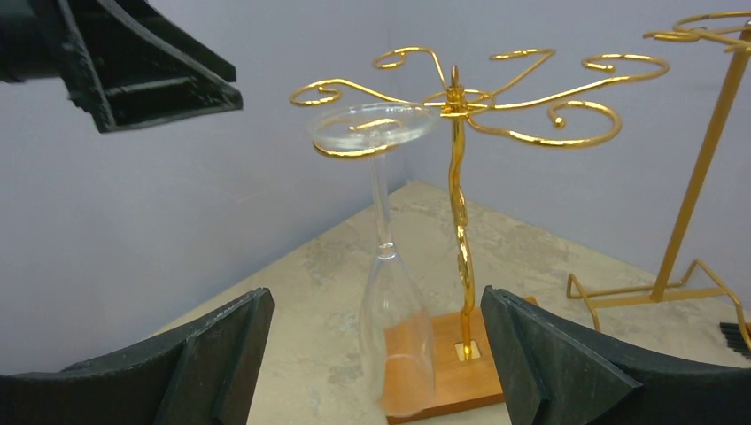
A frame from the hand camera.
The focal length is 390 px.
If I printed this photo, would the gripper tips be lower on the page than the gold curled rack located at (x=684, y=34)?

Yes

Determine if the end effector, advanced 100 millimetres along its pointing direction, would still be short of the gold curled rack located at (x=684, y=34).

Yes

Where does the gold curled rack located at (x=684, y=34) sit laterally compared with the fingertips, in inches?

right by 9.2

